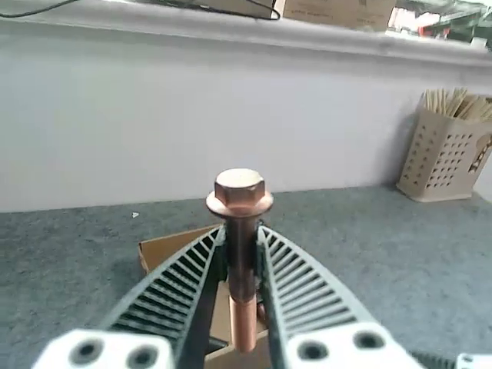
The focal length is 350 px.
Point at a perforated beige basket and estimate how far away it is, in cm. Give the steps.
Location: (450, 157)
Edge pixels: (433, 201), (460, 119)
Size in the image = sqrt((460 - 433)^2 + (201 - 119)^2) = 86 px
Real size ≈ 15.7 cm
Depth = focal length * real size / size in the image = 350 * 15.7 / 86 = 63.9 cm
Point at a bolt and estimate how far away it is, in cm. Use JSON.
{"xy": [240, 231], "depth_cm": 11.8}
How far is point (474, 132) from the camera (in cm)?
60.6
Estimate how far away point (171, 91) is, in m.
0.46
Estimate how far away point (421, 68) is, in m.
0.59
